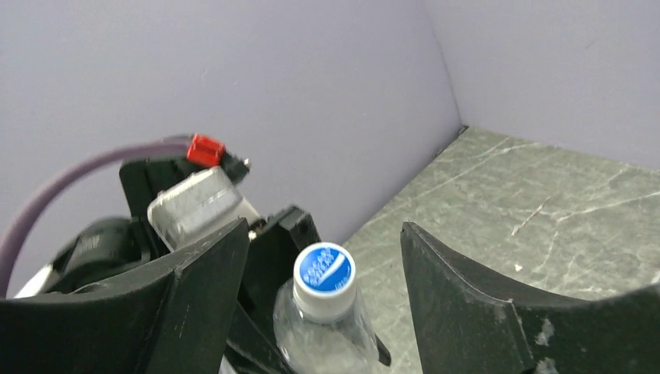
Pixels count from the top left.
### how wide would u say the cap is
1.1 inches

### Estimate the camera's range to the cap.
6.2 inches

